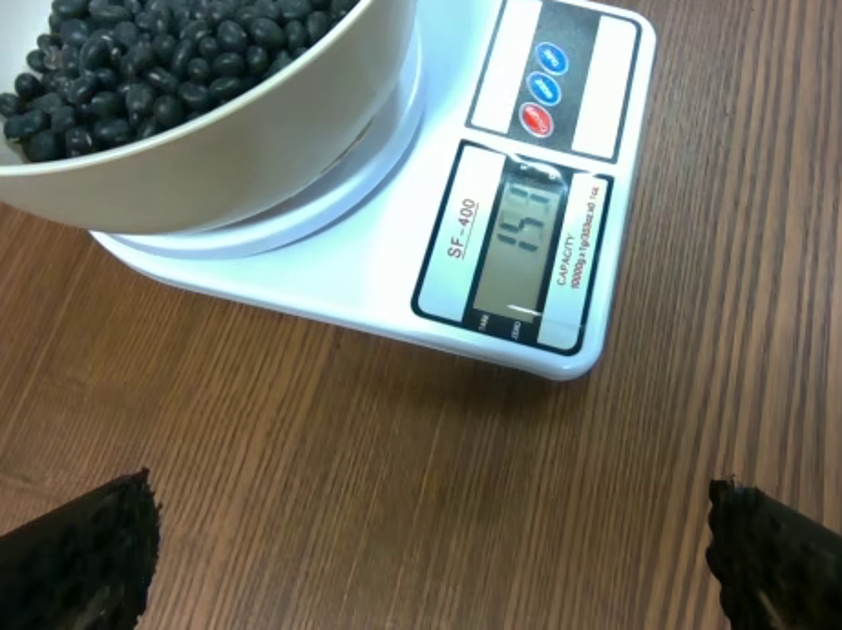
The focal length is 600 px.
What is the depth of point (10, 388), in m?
0.221
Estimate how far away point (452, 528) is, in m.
0.189
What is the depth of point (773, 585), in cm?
8.1
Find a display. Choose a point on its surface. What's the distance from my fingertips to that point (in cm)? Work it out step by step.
Where the fingertips would meet: pixel (443, 512), depth ≈ 9.5 cm
Display: pixel (515, 252), depth ≈ 19.9 cm
Forward = object depth - fingertip depth = 19.9 - 9.5 = 10.4 cm
Right of the fingertips ≈ 2.3 cm
Down from the fingertips ≈ -5.0 cm
Distance = sqrt(forward^2 + right^2 + down^2) = sqrt(10.4^2 + 2.3^2 + (-5.0)^2) = 11.8 cm
